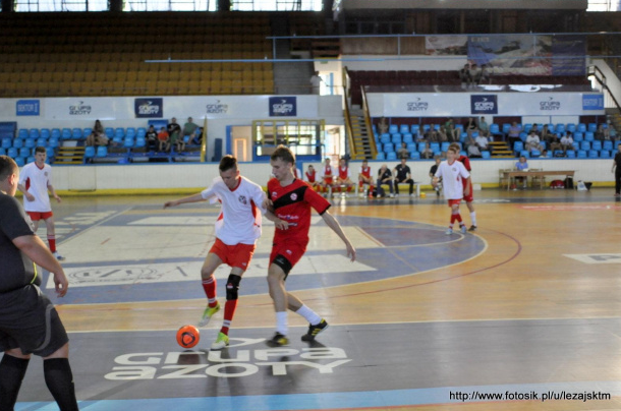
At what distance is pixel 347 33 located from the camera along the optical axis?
1517 inches

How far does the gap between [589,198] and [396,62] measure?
16658 millimetres

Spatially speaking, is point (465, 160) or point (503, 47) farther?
point (503, 47)

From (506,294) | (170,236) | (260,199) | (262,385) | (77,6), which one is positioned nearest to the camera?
(262,385)

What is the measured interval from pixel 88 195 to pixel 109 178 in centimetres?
131

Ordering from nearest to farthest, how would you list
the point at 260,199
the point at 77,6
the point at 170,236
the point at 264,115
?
the point at 260,199 → the point at 170,236 → the point at 264,115 → the point at 77,6

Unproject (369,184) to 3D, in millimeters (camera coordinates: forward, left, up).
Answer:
(26989, -2326, 829)

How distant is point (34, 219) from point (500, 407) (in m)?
9.66

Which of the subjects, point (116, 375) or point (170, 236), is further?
point (170, 236)

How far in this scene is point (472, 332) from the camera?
6419 mm

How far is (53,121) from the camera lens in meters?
34.3

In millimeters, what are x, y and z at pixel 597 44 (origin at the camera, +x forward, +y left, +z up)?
(39219, -16538, 9312)

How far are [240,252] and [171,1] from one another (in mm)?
42188

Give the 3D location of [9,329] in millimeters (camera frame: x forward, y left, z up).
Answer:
(4020, 1782, -733)

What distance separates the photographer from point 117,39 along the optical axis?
40.0 metres

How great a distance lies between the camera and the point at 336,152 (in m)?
36.8

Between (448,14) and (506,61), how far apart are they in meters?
4.18

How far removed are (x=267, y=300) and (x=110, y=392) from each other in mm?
3416

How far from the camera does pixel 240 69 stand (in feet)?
123

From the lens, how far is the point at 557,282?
29.5 feet

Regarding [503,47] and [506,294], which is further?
[503,47]

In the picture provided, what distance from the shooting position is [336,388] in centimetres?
491

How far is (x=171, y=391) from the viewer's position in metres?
4.91
